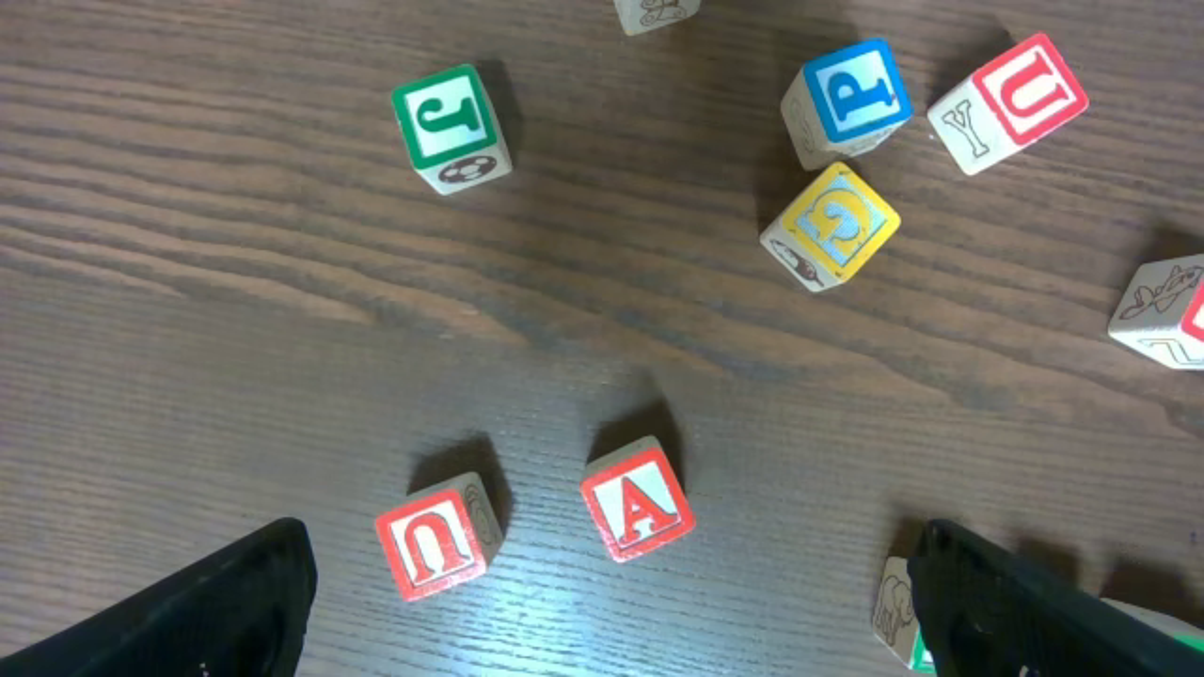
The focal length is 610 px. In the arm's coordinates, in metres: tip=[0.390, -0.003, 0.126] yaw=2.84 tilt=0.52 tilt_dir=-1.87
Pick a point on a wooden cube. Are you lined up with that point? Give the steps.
Wooden cube: pixel (441, 533)
Spot straight below the gripper: (602, 461)
Error right in the image ~ -0.052 m
Error up in the image ~ -0.024 m
Image right, in the arm's axes = (cos(yaw), sin(yaw)) = (cos(2.84), sin(2.84)) = (-0.955, 0.297)
Image up, in the arm's axes = (-sin(yaw), cos(yaw)) = (-0.297, -0.955)
Move = error right * image right + error up * image up = -0.052 * (-0.955, 0.297) + (-0.024) * (-0.297, -0.955) = (0.057, 0.007) m
New position = tip + move = (0.390, -0.003) + (0.057, 0.007) = (0.447, 0.004) m
Distance to move = sqrt(0.057**2 + 0.007**2) = 0.057 m
Lined up (within 0.02 m)? 0.057 >= 0.02, so no
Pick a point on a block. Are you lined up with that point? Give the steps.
Block: pixel (1022, 96)
Spot straight below the gripper: (602, 461)
Error right in the image ~ 0.139 m
Error up in the image ~ 0.123 m
Image right, in the arm's axes = (cos(yaw), sin(yaw)) = (cos(2.84), sin(2.84)) = (-0.955, 0.297)
Image up, in the arm's axes = (-sin(yaw), cos(yaw)) = (-0.297, -0.955)
Move = error right * image right + error up * image up = 0.139 * (-0.955, 0.297) + 0.123 * (-0.297, -0.955) = (-0.169, -0.076) m
New position = tip + move = (0.390, -0.003) + (-0.169, -0.076) = (0.221, -0.079) m
Distance to move = sqrt((-0.169)**2 + (-0.076)**2) = 0.185 m
Lined up (within 0.02 m)? 0.185 >= 0.02, so no
